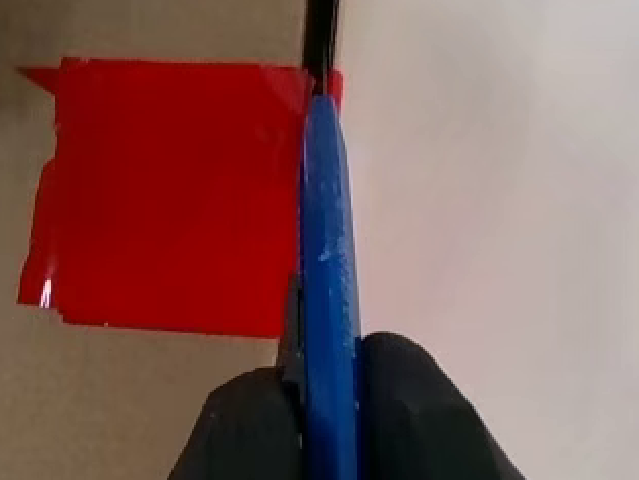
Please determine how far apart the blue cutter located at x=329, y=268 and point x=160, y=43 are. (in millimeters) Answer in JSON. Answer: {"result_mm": 59}
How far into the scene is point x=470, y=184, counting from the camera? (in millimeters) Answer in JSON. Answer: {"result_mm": 200}
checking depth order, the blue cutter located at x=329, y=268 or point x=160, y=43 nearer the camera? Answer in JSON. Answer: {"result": "blue cutter located at x=329, y=268"}
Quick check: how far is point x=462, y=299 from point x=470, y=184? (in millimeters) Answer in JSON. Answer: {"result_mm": 28}
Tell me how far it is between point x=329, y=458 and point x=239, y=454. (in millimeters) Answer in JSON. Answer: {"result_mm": 8}
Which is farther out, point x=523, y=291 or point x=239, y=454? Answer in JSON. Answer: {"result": "point x=523, y=291"}
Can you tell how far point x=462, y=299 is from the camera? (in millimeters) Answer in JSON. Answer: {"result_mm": 196}
